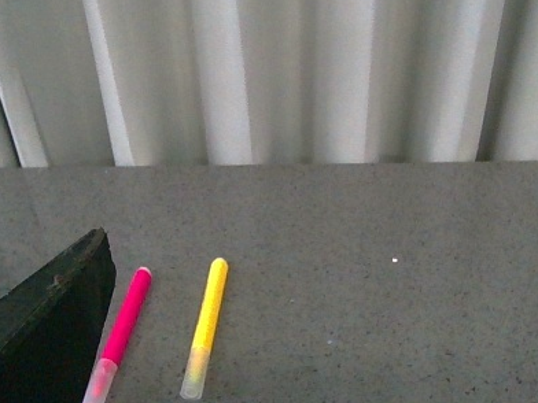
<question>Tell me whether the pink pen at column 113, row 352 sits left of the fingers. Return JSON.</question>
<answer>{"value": true}</answer>
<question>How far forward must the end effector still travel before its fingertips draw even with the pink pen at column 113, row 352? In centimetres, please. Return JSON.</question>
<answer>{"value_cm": 19.2}</answer>
